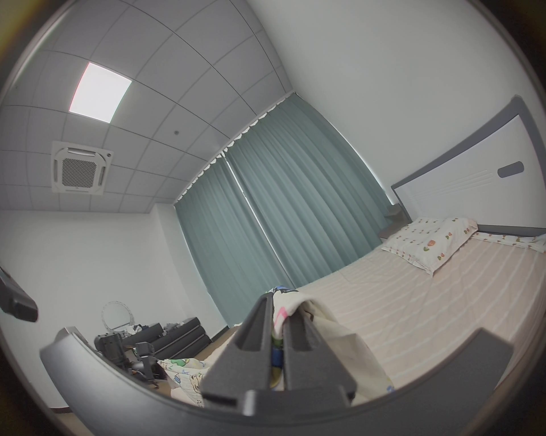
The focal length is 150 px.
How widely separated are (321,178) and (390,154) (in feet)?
3.021

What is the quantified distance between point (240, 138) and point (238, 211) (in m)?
1.264

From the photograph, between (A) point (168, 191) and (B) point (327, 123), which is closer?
(B) point (327, 123)

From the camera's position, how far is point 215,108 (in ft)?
5.409

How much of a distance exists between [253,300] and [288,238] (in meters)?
1.205

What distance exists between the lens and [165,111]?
1277mm

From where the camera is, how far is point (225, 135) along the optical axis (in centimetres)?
219.3

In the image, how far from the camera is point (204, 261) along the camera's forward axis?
2575mm

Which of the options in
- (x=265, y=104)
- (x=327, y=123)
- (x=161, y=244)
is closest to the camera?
(x=327, y=123)

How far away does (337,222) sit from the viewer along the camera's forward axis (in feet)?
5.748

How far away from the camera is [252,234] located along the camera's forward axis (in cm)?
218.6

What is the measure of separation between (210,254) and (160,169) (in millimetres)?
1726

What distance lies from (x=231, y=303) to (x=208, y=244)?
3.712ft

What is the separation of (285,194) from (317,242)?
77.3 cm

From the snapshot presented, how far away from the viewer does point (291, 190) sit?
6.465 feet

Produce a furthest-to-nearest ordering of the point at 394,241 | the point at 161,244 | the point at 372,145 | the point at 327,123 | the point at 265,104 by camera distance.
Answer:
the point at 161,244, the point at 265,104, the point at 327,123, the point at 372,145, the point at 394,241

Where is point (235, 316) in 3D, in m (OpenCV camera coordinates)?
(-0.677, 1.788, 2.340)

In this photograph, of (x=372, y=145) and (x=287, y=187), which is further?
(x=287, y=187)

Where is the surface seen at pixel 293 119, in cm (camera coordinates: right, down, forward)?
(31.6, -148.7, 195.1)

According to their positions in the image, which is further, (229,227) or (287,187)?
(229,227)

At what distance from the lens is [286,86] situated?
179.8 centimetres

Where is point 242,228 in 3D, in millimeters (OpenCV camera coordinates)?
(-465, 156, 2253)

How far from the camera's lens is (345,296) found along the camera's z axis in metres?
0.865
